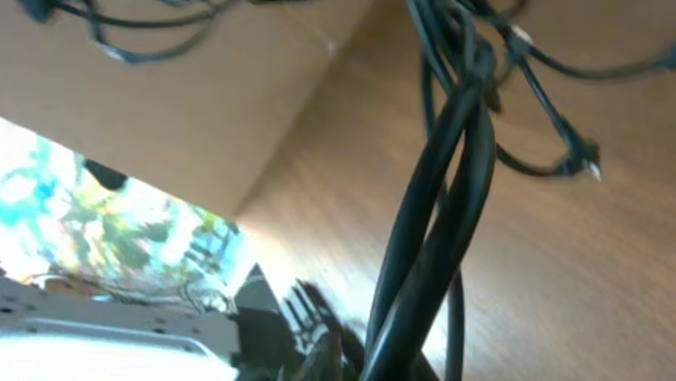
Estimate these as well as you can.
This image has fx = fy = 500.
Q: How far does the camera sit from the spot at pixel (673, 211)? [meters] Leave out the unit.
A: 0.364
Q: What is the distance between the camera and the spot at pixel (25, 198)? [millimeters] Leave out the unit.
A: 2322
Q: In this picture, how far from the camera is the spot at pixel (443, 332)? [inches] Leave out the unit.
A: 19.0
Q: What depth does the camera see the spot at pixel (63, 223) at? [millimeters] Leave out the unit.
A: 2426
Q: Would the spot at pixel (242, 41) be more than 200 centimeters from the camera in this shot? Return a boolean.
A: false
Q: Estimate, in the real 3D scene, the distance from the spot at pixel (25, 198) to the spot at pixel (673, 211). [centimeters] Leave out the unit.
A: 257.0
